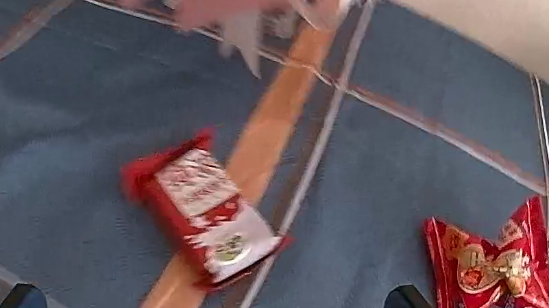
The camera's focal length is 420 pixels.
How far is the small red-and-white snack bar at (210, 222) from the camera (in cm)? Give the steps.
Real span ≈ 7.5 cm
Opposite edges: (161, 152), (246, 273)
Span in pixels = √((246 - 161)² + (273 - 152)²) = 148 px
Distance from the camera = focal length · real span / span in pixels = 420 · 7.5 / 148 = 21.3 cm
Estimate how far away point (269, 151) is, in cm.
25.2
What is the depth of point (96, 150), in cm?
24.1
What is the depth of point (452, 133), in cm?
27.8
